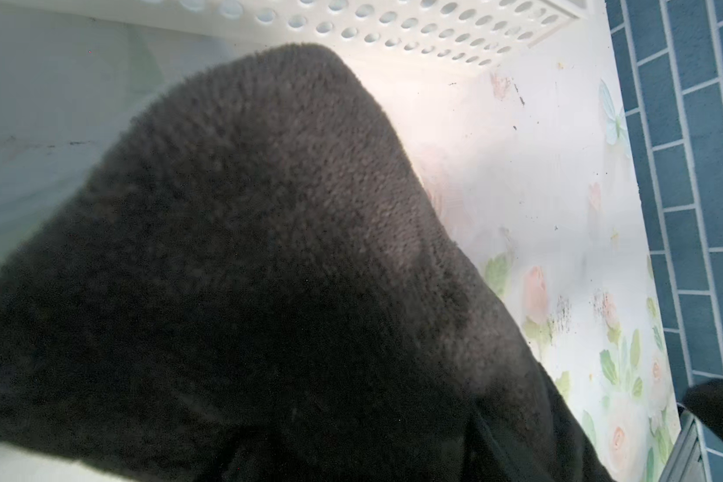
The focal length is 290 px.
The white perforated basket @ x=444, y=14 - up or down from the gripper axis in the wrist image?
up
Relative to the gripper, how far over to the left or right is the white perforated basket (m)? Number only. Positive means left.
-0.035
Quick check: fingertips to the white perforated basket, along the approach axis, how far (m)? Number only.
0.110
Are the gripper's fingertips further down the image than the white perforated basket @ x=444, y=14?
yes
